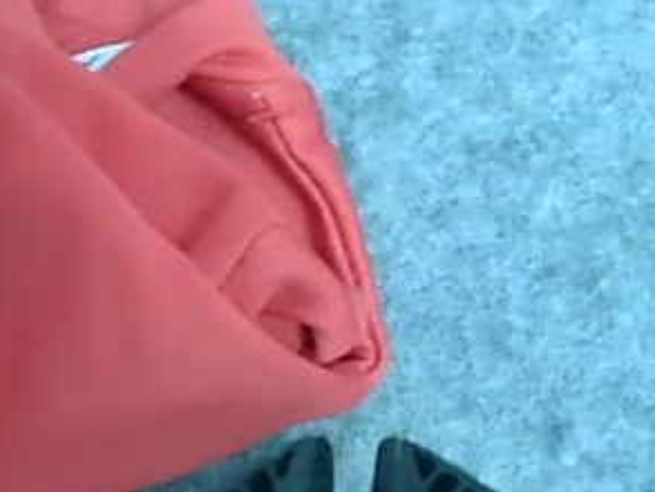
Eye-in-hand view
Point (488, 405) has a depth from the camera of 17 centimeters.
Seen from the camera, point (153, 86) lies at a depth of 16 centimeters.
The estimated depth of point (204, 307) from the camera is 14 centimeters.
